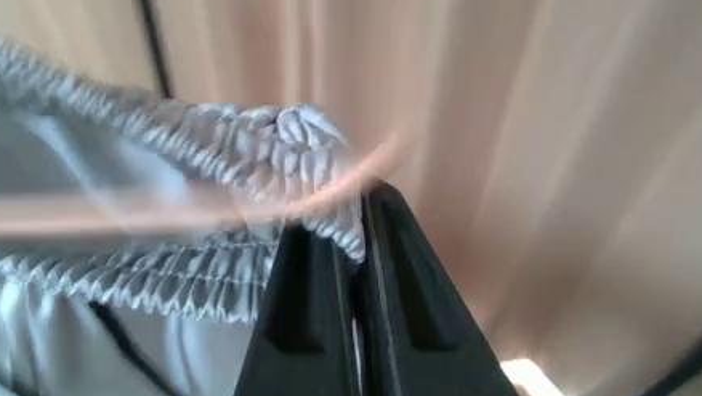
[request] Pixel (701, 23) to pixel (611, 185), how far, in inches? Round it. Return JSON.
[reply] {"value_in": 9}
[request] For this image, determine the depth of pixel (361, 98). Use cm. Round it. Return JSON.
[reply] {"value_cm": 84}
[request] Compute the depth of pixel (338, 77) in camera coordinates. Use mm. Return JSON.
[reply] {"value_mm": 808}
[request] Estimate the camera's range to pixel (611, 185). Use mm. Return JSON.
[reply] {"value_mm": 704}
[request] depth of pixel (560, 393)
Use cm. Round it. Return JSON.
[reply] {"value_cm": 106}
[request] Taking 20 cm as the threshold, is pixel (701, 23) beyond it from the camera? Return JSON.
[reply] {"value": true}
